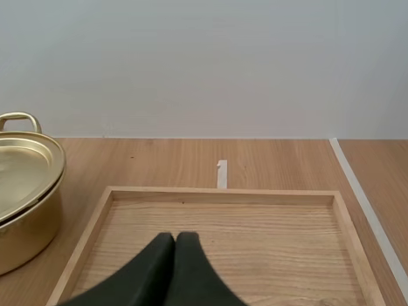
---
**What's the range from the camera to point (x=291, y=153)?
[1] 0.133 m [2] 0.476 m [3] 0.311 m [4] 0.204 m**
[2] 0.476 m

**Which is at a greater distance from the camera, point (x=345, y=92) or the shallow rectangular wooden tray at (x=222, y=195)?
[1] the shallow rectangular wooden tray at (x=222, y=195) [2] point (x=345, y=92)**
[2] point (x=345, y=92)

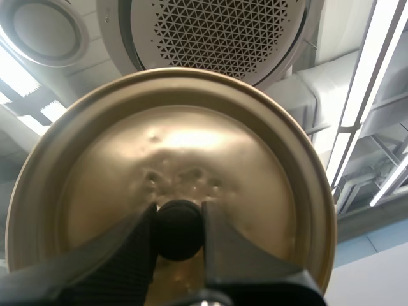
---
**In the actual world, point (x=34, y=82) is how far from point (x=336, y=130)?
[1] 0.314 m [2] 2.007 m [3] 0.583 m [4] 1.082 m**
[2] 2.007 m

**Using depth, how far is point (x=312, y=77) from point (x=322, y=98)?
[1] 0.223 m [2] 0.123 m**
[1] 0.223 m

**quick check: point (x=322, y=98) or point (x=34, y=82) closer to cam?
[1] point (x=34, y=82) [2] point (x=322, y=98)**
[1] point (x=34, y=82)

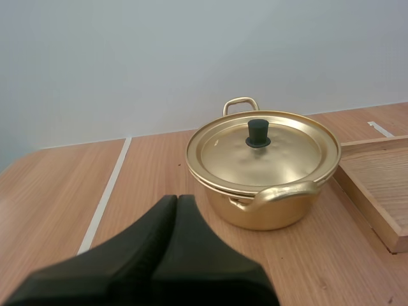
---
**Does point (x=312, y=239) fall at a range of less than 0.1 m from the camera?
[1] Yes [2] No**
[2] No

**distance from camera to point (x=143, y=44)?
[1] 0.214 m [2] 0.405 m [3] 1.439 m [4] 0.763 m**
[2] 0.405 m

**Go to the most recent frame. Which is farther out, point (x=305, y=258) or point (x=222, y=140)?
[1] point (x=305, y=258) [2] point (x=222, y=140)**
[2] point (x=222, y=140)

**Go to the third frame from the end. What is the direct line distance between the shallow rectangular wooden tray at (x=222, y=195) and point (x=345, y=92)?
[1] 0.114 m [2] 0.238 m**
[2] 0.238 m

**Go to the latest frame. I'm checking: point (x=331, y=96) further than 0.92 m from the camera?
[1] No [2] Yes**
[1] No

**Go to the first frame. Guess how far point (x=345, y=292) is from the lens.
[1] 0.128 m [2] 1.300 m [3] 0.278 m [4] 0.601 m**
[3] 0.278 m

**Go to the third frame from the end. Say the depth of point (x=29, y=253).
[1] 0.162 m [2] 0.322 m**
[2] 0.322 m

